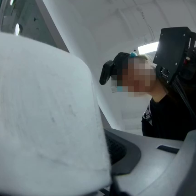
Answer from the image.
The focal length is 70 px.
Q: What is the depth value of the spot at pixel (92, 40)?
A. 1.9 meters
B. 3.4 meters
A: A.
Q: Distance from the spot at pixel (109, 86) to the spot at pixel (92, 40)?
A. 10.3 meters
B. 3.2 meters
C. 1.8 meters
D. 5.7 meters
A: C.
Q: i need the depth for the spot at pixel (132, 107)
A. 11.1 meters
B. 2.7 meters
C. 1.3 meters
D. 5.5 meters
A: B.
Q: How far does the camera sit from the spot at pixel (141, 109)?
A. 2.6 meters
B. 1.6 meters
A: A.
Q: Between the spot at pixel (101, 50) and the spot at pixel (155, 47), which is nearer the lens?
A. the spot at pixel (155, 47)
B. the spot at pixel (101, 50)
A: A.
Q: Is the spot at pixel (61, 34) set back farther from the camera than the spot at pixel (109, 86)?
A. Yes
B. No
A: B.
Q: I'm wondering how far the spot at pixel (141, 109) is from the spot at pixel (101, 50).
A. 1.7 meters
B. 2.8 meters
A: B.
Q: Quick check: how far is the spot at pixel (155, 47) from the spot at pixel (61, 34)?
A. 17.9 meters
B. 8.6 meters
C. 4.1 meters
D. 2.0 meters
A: D.
